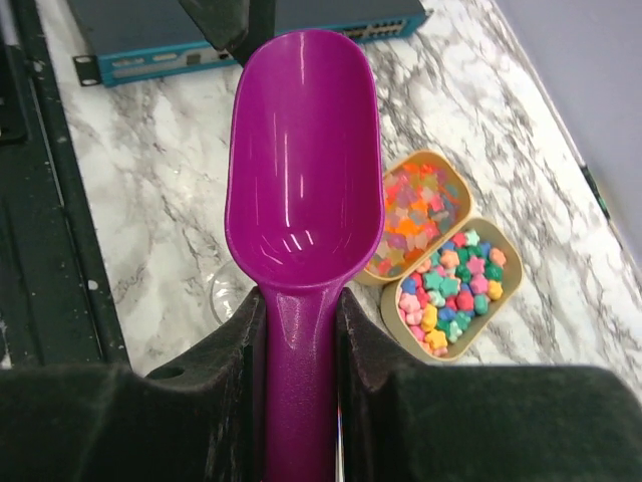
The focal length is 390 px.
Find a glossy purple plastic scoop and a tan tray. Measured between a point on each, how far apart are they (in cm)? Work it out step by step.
Glossy purple plastic scoop: at (304, 210), depth ≈ 16.0 cm
Tan tray: at (487, 230), depth ≈ 48.7 cm
Difference across the image ≈ 21.0 cm
Depth difference = 48.7 - 16.0 = 32.7 cm
Total distance = sqrt(difference across the image^2 + depth difference^2) = sqrt(21.0^2 + 32.7^2) = 38.9 cm
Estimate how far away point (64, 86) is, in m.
0.40
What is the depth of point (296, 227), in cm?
15.7
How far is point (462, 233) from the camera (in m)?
0.49
